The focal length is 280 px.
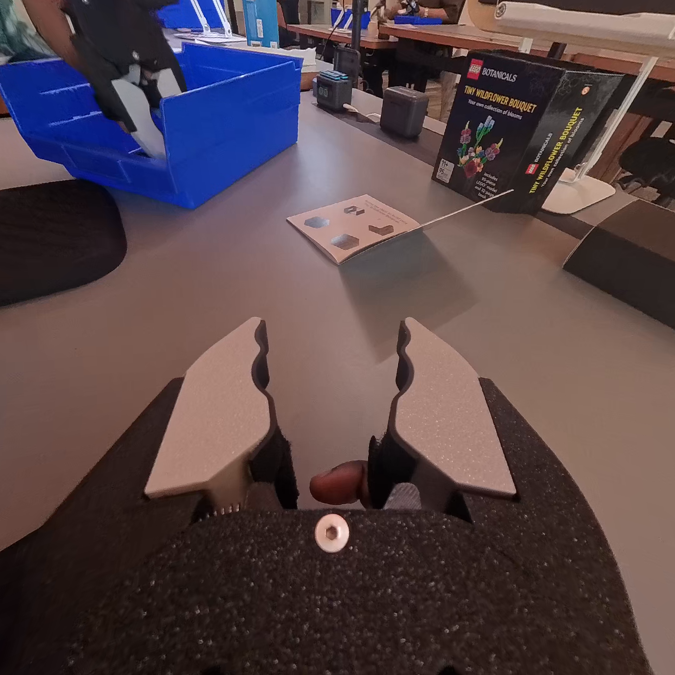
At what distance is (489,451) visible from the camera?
69 millimetres

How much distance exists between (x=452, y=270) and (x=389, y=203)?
0.457 feet

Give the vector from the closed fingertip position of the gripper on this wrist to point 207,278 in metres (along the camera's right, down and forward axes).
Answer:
(-0.115, -0.045, 0.109)

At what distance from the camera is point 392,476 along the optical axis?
7.8 centimetres

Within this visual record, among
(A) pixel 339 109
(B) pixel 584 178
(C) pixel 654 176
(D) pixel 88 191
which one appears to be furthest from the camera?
(C) pixel 654 176

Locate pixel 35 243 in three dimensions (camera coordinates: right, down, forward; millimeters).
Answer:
(-264, -82, 247)

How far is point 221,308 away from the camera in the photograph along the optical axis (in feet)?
0.763

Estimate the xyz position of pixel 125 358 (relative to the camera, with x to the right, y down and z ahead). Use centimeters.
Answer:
(-14.8, 1.4, 19.8)

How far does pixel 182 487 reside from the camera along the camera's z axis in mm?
60

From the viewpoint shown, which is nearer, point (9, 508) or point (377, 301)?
point (9, 508)

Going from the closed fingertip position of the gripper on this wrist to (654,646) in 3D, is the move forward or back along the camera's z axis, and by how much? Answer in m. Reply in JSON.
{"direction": "back", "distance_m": 0.024}

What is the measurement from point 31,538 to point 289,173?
431 mm

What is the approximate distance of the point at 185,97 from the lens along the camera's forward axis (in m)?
0.260

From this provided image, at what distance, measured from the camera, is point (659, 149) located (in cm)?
124.3

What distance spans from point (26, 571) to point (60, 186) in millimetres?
373

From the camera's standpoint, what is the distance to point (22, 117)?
308mm

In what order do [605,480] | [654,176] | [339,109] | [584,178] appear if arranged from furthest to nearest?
[654,176]
[339,109]
[584,178]
[605,480]

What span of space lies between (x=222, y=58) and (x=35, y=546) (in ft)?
2.030

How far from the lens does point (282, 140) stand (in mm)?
436

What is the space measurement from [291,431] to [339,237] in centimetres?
20.8

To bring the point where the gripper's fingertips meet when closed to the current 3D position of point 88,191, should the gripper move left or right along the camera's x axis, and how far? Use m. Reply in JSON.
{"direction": "left", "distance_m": 0.272}

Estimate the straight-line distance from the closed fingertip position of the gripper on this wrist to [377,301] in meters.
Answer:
0.110

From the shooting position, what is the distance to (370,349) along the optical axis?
0.213m

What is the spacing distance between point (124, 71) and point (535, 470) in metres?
0.447

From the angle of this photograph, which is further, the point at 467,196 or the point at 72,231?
the point at 467,196

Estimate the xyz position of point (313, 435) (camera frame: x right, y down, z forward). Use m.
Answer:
(-0.015, 0.059, 0.171)
